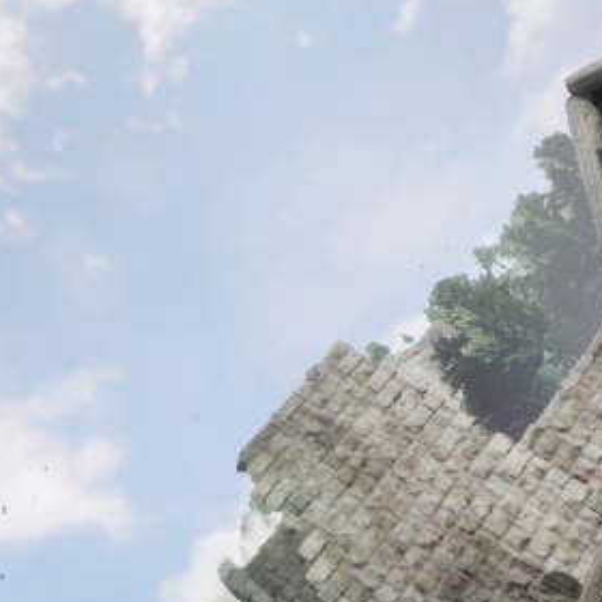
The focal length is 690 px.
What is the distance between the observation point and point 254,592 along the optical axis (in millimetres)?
18927

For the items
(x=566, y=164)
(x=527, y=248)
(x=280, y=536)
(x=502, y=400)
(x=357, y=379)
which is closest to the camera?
(x=357, y=379)

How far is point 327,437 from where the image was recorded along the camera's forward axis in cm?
1697

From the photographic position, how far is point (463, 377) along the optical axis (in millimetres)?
54666

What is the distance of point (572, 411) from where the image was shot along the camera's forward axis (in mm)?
18051

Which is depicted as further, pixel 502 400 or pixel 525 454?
pixel 502 400

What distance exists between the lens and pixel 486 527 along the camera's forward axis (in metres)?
15.5

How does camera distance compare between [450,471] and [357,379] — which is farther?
[357,379]

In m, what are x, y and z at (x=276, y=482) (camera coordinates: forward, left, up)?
(16.38, 0.71, -4.13)

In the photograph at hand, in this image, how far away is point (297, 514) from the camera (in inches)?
629

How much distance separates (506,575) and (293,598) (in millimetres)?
7410

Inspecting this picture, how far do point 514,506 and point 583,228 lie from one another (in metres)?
58.9

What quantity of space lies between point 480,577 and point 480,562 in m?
0.29

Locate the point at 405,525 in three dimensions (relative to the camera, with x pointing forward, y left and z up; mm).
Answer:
(15661, -2019, -4679)

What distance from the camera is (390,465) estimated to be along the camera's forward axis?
648 inches

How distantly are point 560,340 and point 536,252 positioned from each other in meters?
8.67

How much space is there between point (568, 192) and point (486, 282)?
865 inches

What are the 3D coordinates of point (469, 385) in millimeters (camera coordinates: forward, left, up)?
(54334, -11673, -5933)

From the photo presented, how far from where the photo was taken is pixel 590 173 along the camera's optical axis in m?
10.7

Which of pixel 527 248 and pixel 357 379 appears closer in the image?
pixel 357 379

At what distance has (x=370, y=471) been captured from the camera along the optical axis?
53.8ft

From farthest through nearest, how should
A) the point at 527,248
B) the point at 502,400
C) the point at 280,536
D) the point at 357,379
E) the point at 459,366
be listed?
1. the point at 527,248
2. the point at 459,366
3. the point at 502,400
4. the point at 280,536
5. the point at 357,379

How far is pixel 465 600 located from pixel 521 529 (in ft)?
6.15
